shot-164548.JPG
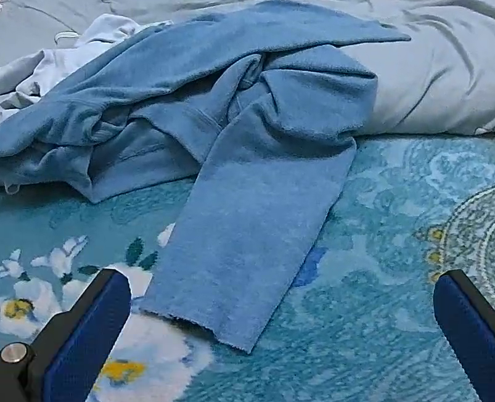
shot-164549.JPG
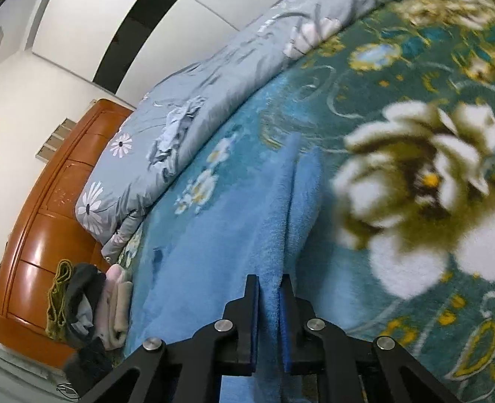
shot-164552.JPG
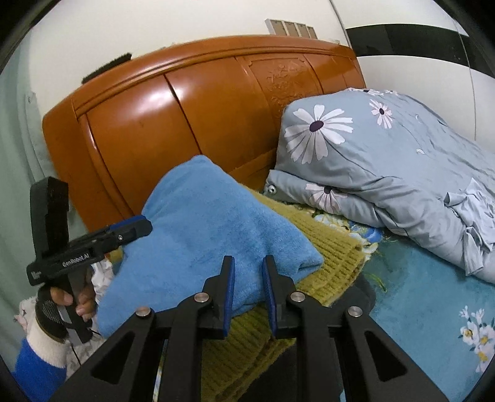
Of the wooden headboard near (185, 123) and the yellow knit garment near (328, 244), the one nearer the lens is the yellow knit garment.
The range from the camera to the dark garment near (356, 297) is 139 millimeters.
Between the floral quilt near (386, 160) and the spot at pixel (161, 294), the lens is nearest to the spot at pixel (161, 294).
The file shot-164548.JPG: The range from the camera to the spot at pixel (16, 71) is 383 millimeters.
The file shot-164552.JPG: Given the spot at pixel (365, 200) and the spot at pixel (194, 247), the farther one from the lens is the spot at pixel (365, 200).
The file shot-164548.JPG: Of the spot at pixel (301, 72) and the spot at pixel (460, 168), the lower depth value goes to the spot at pixel (460, 168).
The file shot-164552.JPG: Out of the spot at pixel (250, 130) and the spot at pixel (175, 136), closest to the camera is the spot at pixel (175, 136).
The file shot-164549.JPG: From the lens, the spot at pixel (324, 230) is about 171 millimeters away.
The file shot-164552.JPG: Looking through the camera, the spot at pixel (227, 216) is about 140 millimeters away.
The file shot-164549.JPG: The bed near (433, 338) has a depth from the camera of 75 millimeters.
